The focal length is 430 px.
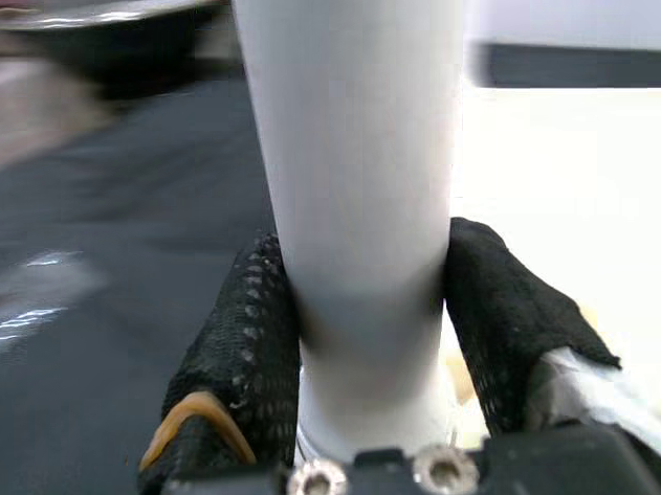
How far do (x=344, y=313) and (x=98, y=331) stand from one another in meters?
0.16

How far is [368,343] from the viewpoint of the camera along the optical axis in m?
0.08

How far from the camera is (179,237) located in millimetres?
237

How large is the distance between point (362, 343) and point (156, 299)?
152 mm

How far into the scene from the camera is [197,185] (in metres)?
0.28

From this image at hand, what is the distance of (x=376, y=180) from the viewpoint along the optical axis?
0.06 m

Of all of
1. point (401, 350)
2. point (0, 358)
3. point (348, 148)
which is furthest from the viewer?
point (0, 358)

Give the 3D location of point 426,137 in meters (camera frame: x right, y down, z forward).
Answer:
(0.014, -0.016, 0.063)

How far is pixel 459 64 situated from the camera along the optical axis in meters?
0.06

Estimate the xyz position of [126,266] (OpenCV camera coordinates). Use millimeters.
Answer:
(-106, 10, 219)

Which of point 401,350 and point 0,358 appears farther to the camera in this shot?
point 0,358

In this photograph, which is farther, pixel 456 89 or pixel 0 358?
pixel 0 358

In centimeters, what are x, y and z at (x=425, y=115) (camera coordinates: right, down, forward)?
(1.4, -1.9, 6.2)

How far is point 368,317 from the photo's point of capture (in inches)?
3.07

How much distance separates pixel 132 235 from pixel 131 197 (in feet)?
0.13

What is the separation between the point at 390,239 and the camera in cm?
6.9

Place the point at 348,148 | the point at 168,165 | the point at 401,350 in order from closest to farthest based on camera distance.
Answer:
the point at 348,148 < the point at 401,350 < the point at 168,165

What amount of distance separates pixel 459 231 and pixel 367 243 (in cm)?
2.4

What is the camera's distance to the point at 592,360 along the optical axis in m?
0.06

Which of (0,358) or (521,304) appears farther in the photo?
(0,358)

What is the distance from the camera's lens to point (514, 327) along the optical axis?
2.37 inches
